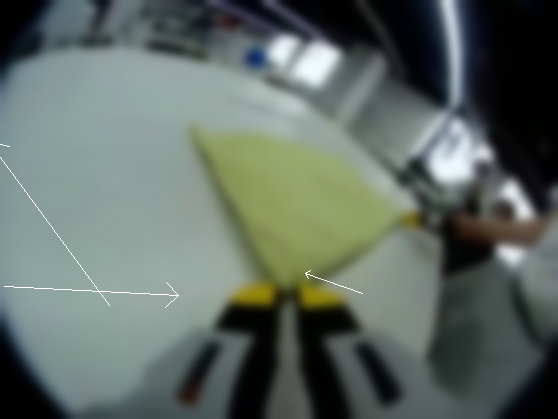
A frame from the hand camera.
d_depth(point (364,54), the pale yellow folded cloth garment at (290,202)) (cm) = 294.4
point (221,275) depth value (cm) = 11.9
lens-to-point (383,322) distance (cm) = 15.2
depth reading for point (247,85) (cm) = 62.9
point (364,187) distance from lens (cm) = 39.4
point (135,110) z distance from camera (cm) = 18.9
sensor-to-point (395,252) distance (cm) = 26.9
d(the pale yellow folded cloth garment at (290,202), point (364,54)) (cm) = 499.1
